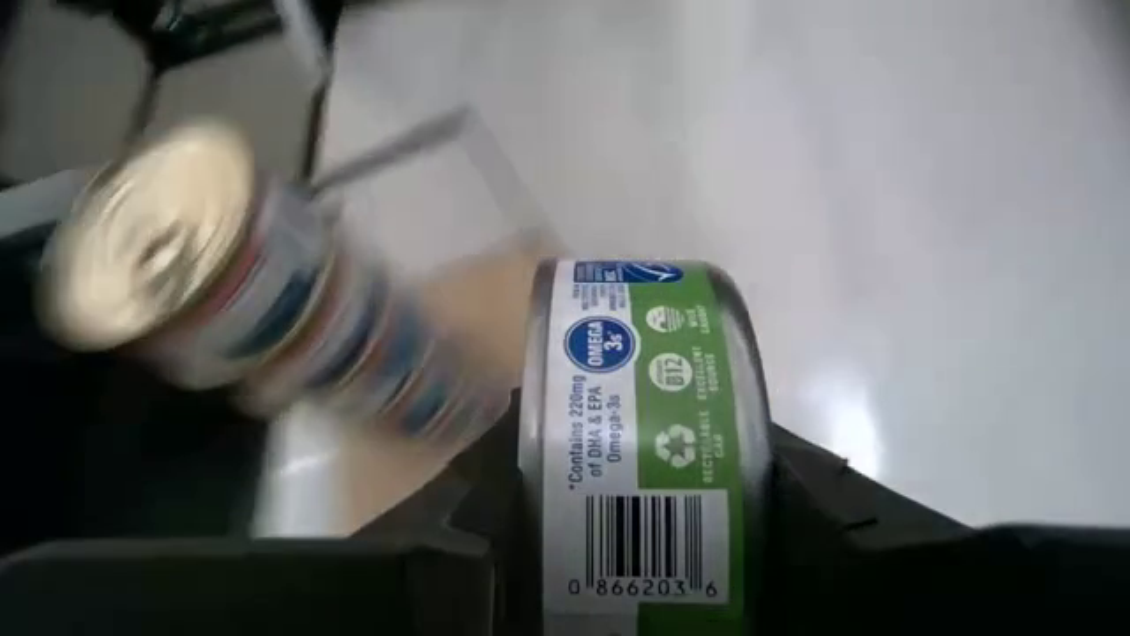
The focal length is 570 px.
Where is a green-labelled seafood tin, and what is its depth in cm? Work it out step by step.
Position in the image: (645, 444)
Edges: (519, 446), (768, 446)
Size in the image = 768 - 519 = 249 px
Physical size ~ 3.4 cm
Distance from the camera = focal length * physical size / size in the image = 570 * 3.4 / 249 = 7.8 cm
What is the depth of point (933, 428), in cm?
36.9
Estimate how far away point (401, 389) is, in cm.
30.9
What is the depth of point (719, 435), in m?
0.076
